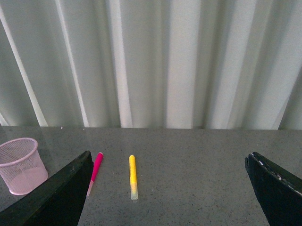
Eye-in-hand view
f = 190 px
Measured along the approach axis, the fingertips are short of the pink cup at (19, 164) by 19.8cm.
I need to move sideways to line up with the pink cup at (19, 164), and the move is 27.6cm to the left.
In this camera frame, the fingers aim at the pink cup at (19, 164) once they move down.
